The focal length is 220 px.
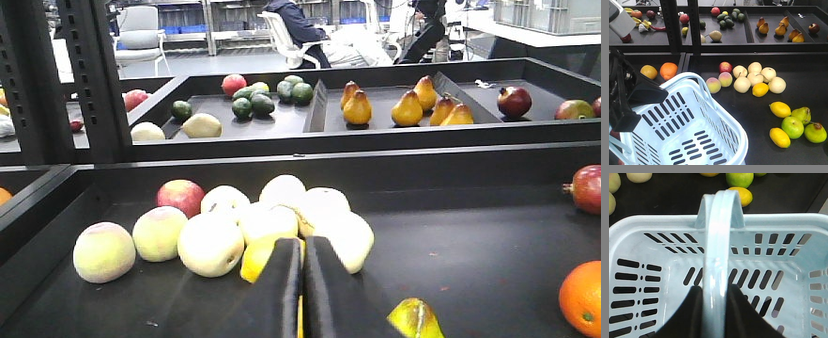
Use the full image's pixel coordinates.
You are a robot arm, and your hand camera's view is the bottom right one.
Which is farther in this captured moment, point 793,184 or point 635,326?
point 793,184

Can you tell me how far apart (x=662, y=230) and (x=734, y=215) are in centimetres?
9.6

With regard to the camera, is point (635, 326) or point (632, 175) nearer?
point (635, 326)

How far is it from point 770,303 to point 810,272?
0.075 meters

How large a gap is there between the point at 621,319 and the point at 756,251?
0.649ft

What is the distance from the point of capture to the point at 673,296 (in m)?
0.355

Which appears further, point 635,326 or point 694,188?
point 694,188

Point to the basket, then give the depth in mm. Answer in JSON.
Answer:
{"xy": [618, 232], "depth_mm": 239}

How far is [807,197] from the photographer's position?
654 mm

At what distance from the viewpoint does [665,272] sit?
0.351 m

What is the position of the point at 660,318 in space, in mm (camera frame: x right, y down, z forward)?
(-89, 96, 338)

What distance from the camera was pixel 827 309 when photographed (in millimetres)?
257

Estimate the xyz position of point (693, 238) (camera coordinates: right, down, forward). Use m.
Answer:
(-0.035, -0.023, 0.292)

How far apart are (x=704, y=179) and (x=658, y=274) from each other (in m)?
0.420

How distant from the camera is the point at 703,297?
115 mm

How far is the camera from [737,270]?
35.1cm

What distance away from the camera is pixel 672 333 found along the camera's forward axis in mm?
74

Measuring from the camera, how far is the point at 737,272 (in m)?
0.349
